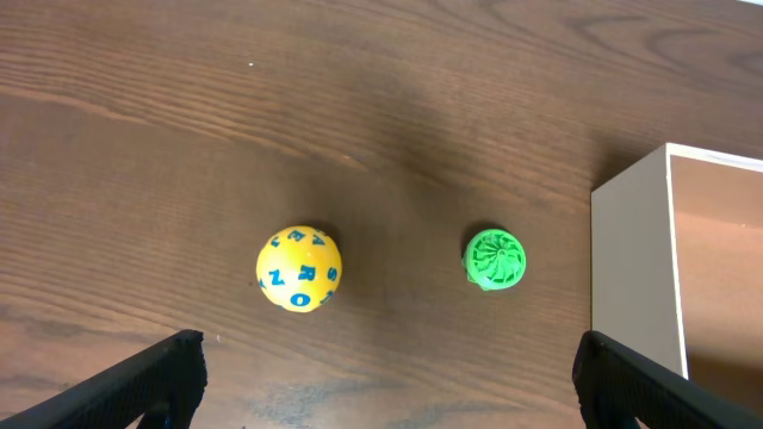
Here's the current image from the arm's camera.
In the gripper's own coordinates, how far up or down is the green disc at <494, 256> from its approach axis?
103 millimeters down.
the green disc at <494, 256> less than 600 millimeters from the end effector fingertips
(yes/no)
Yes.
